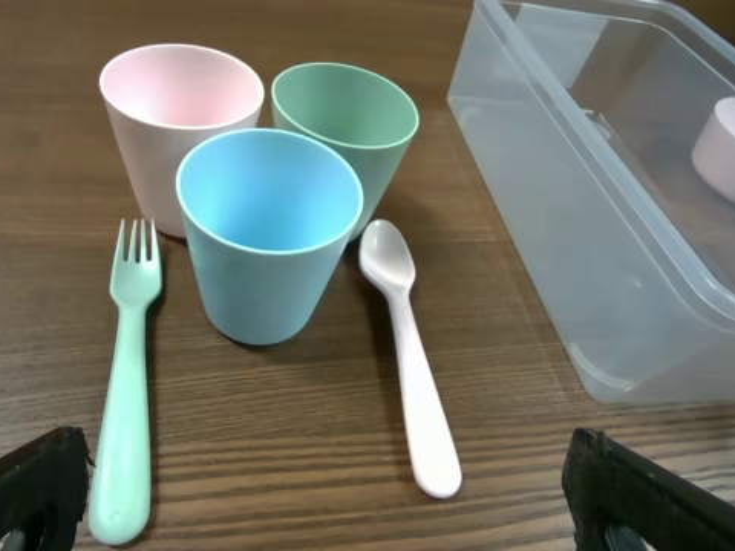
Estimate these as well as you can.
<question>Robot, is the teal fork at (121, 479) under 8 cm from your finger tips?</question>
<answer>No.</answer>
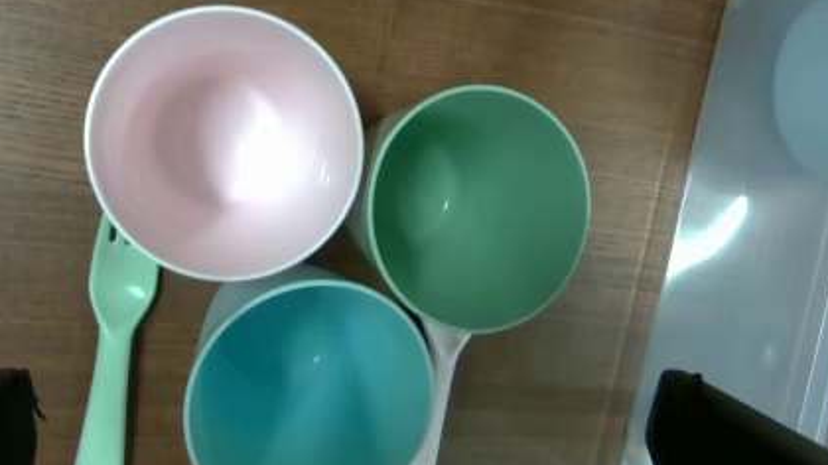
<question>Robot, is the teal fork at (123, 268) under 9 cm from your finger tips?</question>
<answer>No.</answer>
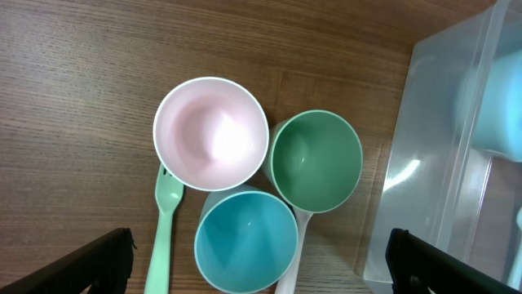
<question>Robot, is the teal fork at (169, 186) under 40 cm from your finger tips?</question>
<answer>Yes.</answer>
